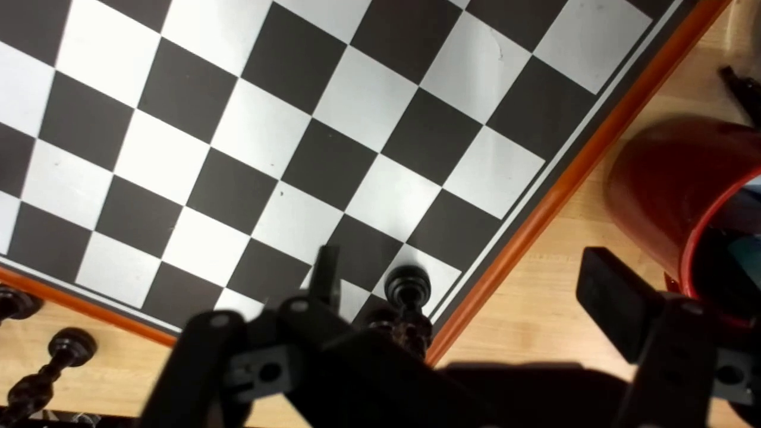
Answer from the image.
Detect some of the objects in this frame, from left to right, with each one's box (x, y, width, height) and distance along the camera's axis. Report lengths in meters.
- black chess piece: [0, 328, 97, 100], 0.296 m
- chessboard: [0, 0, 696, 335], 0.232 m
- black chess piece: [0, 284, 43, 40], 0.279 m
- black chess piece: [369, 266, 63, 94], 0.250 m
- red mug: [604, 117, 157, 183], 0.210 m

